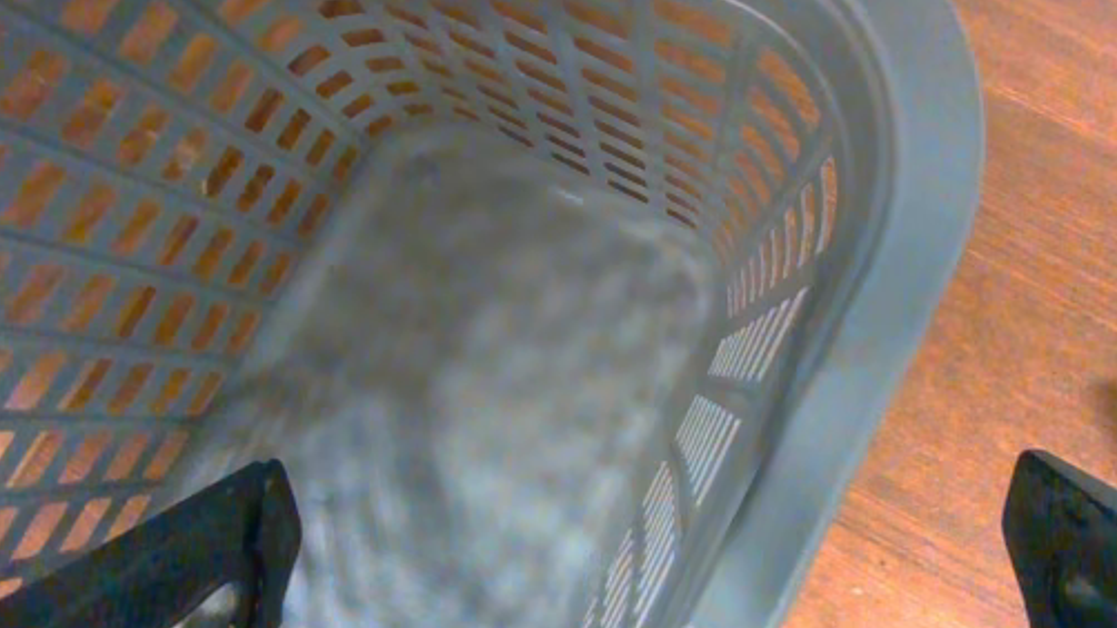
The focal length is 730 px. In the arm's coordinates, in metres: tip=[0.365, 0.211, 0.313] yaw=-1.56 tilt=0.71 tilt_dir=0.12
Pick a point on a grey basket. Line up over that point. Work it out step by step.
Grey basket: pixel (900, 172)
Spot straight below the gripper: (704, 440)
Gap right in the image ≈ 0.045 m
Gap up in the image ≈ 0.058 m
Image right, in the arm's axes = (cos(yaw), sin(yaw)) = (cos(-1.56), sin(-1.56)) = (0.011, -1.000)
Image up, in the arm's axes = (-sin(yaw), cos(yaw)) = (1.000, 0.011)
Move = gap right · image right + gap up · image up = 0.045 · (0.011, -1.000) + 0.058 · (1.000, 0.011) = (0.058, -0.044) m
Target = tip + move = (0.365, 0.211) + (0.058, -0.044) = (0.423, 0.167) m
Distance to move = √(0.058² + (-0.044)²) = 0.073 m
Lined up already (within 0.02 m)? 0.073 ≥ 0.02, so no
